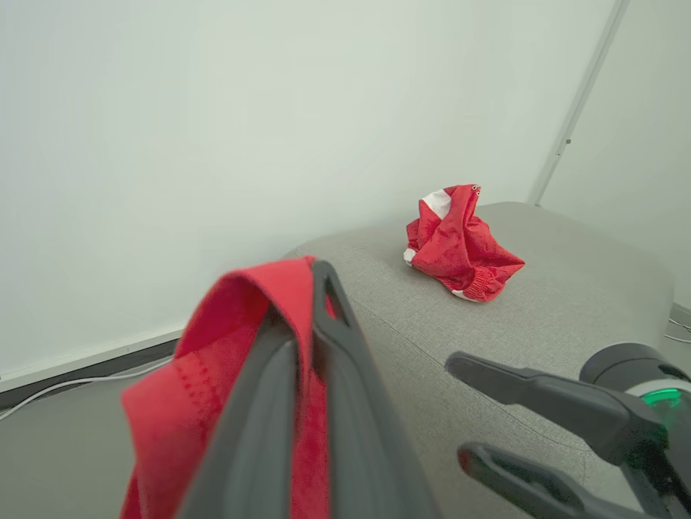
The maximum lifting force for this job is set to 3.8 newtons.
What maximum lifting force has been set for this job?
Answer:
The maximum lifting force is set to 3.8 newtons.
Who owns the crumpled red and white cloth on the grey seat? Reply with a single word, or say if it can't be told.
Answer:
Unknown
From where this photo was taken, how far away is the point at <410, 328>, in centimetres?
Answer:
It's about 47.0 cm away.
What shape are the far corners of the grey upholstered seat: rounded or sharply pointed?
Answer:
Rounded corners
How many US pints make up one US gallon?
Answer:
There are 8 US pints in one US gallon.
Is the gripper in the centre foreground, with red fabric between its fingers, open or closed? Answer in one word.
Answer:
Closed
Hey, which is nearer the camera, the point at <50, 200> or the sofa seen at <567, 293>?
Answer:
The point at <50, 200>, it seems.
